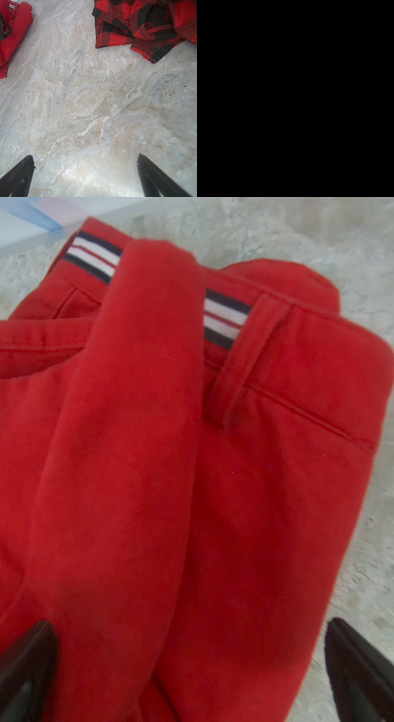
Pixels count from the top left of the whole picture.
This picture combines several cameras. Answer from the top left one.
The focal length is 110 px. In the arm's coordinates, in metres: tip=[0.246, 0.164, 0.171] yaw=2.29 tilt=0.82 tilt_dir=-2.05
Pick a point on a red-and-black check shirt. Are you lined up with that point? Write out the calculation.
Red-and-black check shirt: pixel (192, 25)
Spot straight below the gripper: (113, 143)
Offset right in the picture ≈ 0.155 m
Offset up in the picture ≈ 0.185 m
Picture right, in the arm's axes = (cos(yaw), sin(yaw)) = (cos(2.29), sin(2.29)) = (-0.659, 0.752)
Picture up, in the arm's axes = (-sin(yaw), cos(yaw)) = (-0.752, -0.659)
Move = offset right * picture right + offset up * picture up = 0.155 * (-0.659, 0.752) + 0.185 * (-0.752, -0.659) = (-0.241, -0.005) m
Goal = tip + move = (0.246, 0.164) + (-0.241, -0.005) = (0.005, 0.159) m
Distance to move = sqrt((-0.241)^2 + (-0.005)^2) = 0.241 m
Lined up (within 0.02 m)? 0.241 >= 0.02, so no
